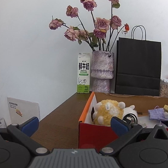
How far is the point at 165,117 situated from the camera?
0.209 metres

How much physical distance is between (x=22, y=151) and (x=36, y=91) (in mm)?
886

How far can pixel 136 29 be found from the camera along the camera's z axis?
0.602m

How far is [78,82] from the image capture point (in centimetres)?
65.2

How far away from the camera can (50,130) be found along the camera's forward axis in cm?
26.7

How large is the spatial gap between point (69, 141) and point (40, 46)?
30.03 inches

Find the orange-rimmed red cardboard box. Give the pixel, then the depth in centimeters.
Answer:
(86, 109), 23.3 centimeters

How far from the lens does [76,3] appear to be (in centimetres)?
67.0

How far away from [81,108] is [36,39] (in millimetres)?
671

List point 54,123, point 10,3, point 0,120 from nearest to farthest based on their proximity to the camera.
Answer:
point 54,123 < point 10,3 < point 0,120

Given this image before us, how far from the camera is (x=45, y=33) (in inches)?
30.04

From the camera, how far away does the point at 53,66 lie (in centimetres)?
78.9

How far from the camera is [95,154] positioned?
0.177 feet

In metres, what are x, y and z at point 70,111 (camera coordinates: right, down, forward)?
(-0.047, 0.100, 0.395)

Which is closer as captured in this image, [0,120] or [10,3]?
[10,3]

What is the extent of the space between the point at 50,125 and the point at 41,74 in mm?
611

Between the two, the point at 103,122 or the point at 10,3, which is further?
the point at 10,3

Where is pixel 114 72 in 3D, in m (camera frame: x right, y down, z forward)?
(0.182, -0.066, 0.645)
